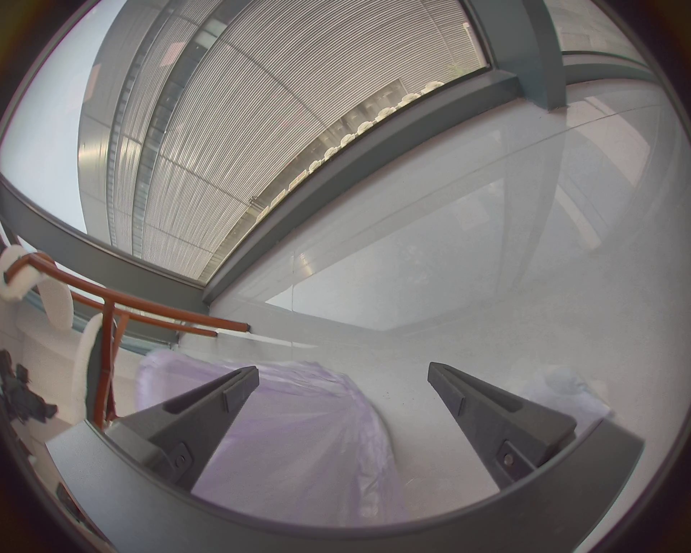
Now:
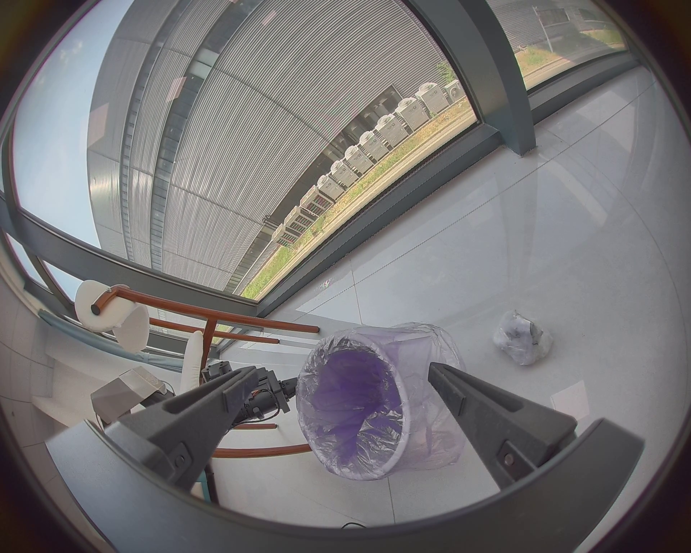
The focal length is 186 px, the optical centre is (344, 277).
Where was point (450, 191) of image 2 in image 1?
[445, 146]
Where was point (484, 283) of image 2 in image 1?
[497, 296]
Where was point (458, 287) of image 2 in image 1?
[446, 299]
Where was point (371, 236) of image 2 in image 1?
[325, 208]
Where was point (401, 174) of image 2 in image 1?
[374, 122]
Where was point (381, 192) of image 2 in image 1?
[344, 147]
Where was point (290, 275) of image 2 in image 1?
[233, 256]
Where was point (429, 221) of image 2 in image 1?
[408, 185]
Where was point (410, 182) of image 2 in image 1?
[386, 131]
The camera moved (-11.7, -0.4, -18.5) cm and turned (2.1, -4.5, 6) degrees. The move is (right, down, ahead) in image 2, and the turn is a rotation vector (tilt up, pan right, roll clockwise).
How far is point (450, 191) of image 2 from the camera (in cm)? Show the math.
In image 1: (445, 146)
Lens distortion: too large to triangulate
Depth ≈ 43.7 cm
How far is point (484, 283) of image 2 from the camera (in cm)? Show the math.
In image 1: (497, 296)
Lens distortion: too large to triangulate
Depth ≈ 33.2 cm
